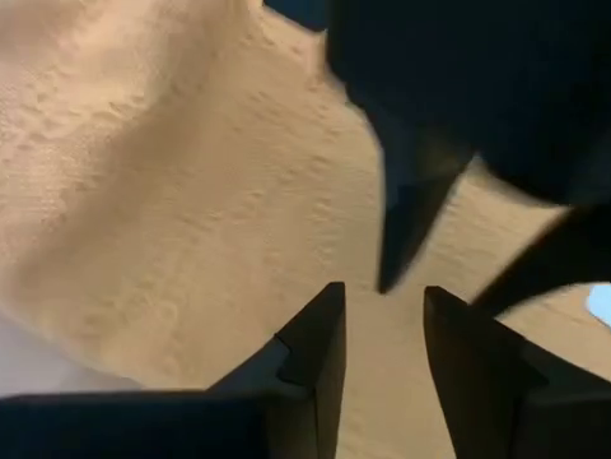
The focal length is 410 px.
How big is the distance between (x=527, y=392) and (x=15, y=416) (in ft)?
0.195

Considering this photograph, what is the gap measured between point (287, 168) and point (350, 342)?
8.2 cm

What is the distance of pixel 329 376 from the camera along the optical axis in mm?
75

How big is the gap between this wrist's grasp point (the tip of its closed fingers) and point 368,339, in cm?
6.8

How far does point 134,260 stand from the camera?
16.4 centimetres

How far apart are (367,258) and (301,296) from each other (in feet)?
0.115

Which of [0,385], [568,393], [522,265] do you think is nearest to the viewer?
[568,393]

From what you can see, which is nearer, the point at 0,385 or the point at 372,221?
the point at 0,385

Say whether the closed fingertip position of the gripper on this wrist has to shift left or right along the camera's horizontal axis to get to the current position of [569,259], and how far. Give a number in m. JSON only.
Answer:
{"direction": "right", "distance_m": 0.049}

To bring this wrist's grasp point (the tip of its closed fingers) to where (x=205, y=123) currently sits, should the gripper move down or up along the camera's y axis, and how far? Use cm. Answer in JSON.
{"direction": "up", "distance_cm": 6.7}

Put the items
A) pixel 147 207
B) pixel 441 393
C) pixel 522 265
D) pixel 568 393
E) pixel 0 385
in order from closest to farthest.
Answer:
1. pixel 568 393
2. pixel 441 393
3. pixel 522 265
4. pixel 0 385
5. pixel 147 207

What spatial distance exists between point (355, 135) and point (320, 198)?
41 mm

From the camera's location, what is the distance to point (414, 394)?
16.5 cm

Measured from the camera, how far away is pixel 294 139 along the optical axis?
0.649 feet

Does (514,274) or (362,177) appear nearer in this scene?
(514,274)

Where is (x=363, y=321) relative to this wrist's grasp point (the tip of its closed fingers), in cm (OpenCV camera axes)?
(0.4, 2.0, 6.4)

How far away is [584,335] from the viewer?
190mm

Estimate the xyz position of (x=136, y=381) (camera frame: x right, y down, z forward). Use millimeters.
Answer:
(-58, 53, 149)

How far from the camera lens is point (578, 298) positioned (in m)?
0.196

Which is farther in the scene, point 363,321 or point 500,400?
point 363,321

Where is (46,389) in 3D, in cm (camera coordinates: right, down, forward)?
(-8.5, 5.3, 14.3)

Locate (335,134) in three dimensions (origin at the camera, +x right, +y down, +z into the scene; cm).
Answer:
(1.5, -4.7, 20.4)

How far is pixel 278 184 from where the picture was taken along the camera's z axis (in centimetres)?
18.8

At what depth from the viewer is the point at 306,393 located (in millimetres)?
57

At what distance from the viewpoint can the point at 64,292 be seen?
15.1 cm

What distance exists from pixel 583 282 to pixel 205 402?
0.352ft

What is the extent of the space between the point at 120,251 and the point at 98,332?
0.030 meters
